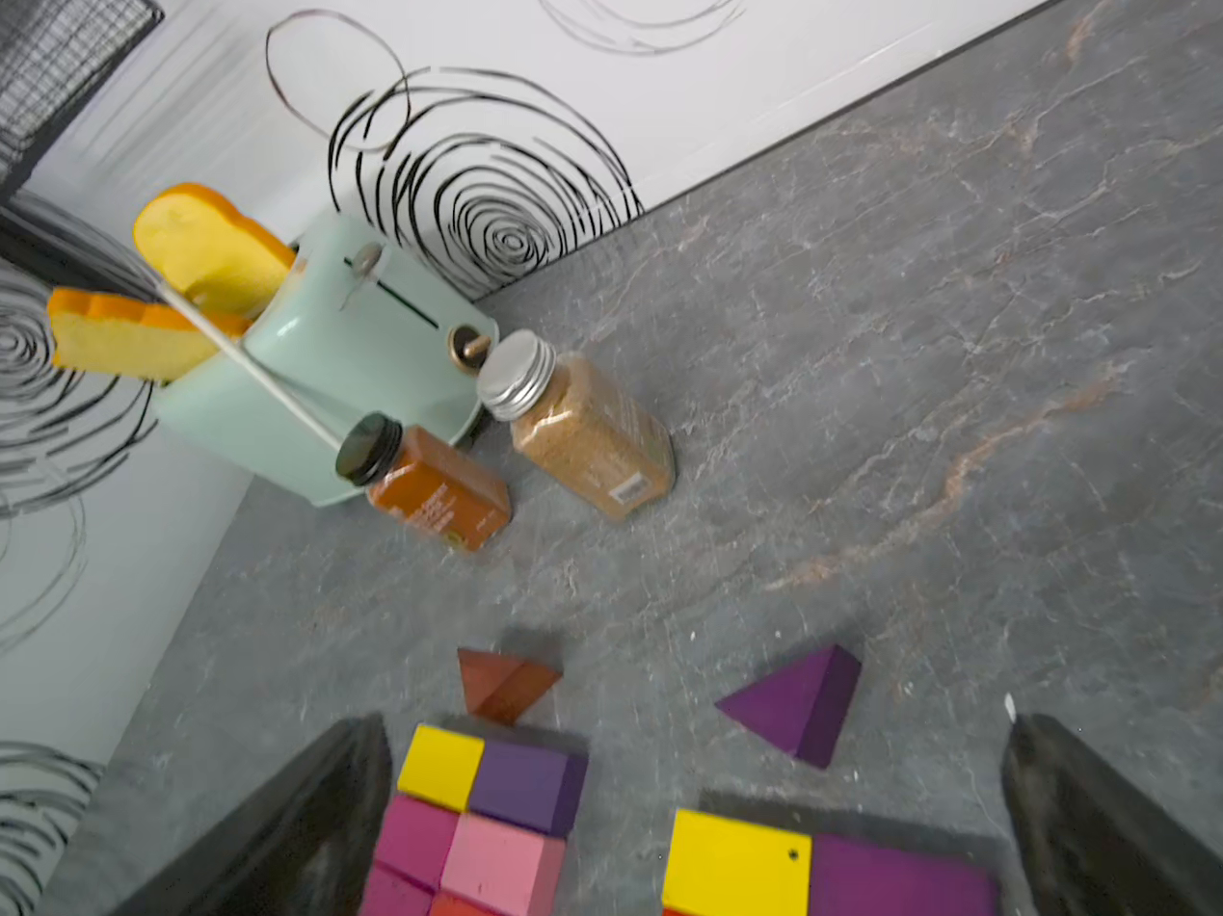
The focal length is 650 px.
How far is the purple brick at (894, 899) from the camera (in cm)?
20.9
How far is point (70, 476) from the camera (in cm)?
66.9
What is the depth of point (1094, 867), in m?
0.078
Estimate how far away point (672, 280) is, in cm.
49.0
